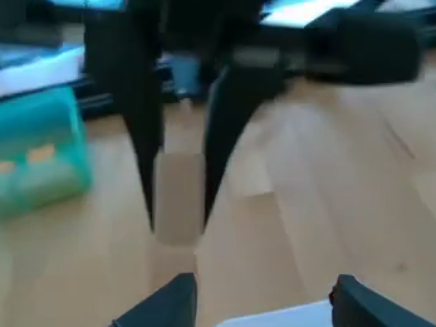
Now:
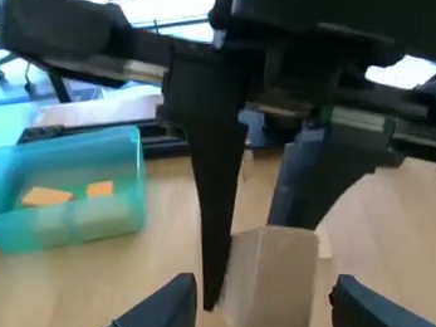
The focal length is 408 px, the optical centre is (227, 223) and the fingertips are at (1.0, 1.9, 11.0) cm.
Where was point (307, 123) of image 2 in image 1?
[219, 64]
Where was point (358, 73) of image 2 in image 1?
[247, 15]
